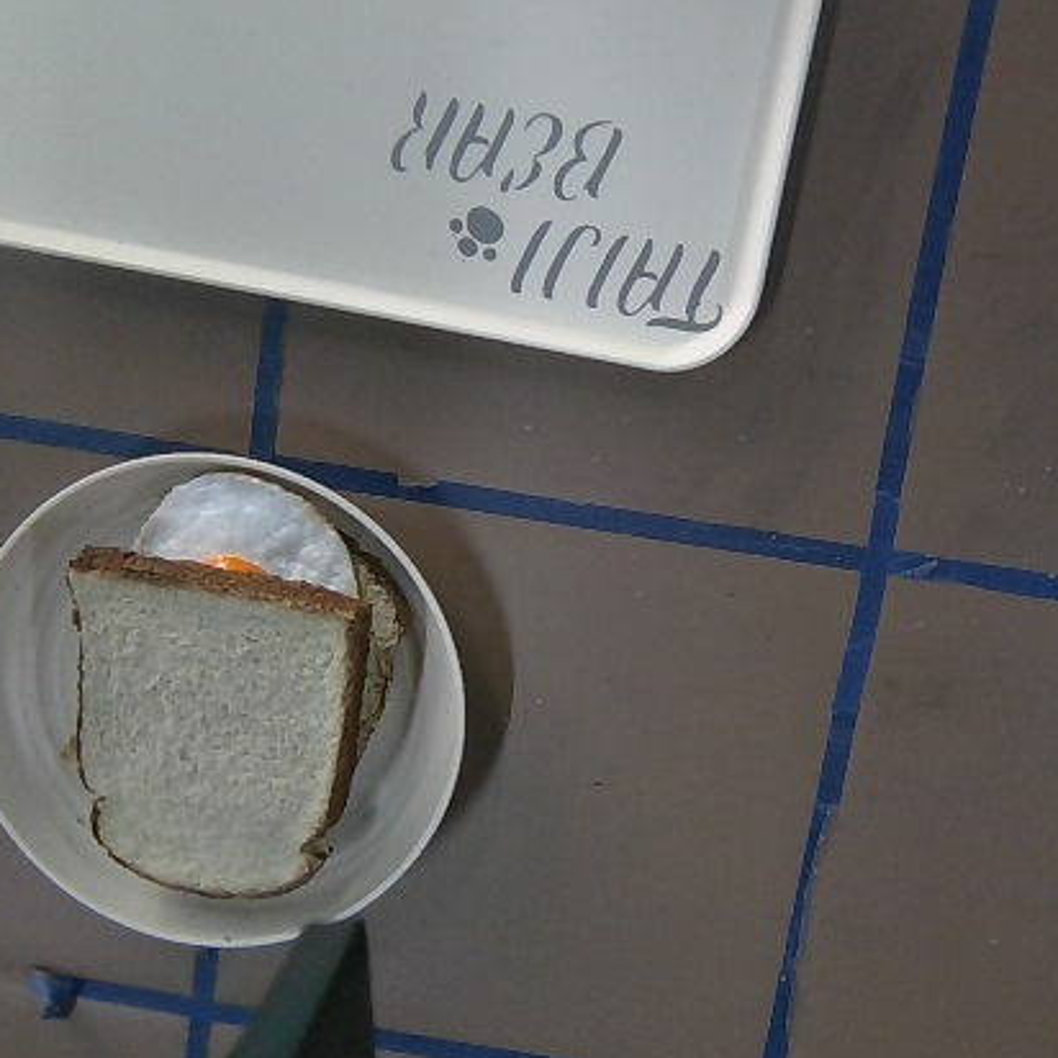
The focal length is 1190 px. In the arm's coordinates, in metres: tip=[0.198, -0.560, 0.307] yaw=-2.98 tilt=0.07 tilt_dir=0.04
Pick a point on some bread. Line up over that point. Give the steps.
Bread: at (229, 686)
Spot straight below the gripper: (725, 589)
Gap right in the picture ≈ -0.183 m
Gap up in the picture ≈ -0.029 m
Picture right, in the arm's axes = (cos(yaw), sin(yaw)) = (cos(-2.98), sin(-2.98)) = (-0.987, -0.161)
Picture up, in the arm's axes = (-sin(yaw), cos(yaw)) = (0.161, -0.987)
Move = gap right × picture right + gap up × picture up = -0.183 × (-0.987, -0.161) + (-0.029) × (0.161, -0.987) = (0.176, 0.058) m
Goal = tip + move = (0.198, -0.560) + (0.176, 0.058) = (0.374, -0.502) m
Distance to move = √(0.176² + 0.058²) = 0.185 m
Lined up already (within 0.02 m)? 0.185 ≥ 0.02, so no
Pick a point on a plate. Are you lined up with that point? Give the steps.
Plate: at (19, 650)
Spot straight below the gripper: (725, 589)
Gap right in the picture ≈ -0.282 m
Gap up in the picture ≈ -0.021 m
Picture right, in the arm's axes = (cos(yaw), sin(yaw)) = (cos(-2.98), sin(-2.98)) = (-0.987, -0.161)
Picture up, in the arm's axes = (-sin(yaw), cos(yaw)) = (0.161, -0.987)
Move = gap right × picture right + gap up × picture up = -0.282 × (-0.987, -0.161) + (-0.021) × (0.161, -0.987) = (0.275, 0.066) m
Goal = tip + move = (0.198, -0.560) + (0.275, 0.066) = (0.473, -0.494) m
Distance to move = √(0.275² + 0.066²) = 0.283 m
Lined up (within 0.02 m)? 0.283 ≥ 0.02, so no
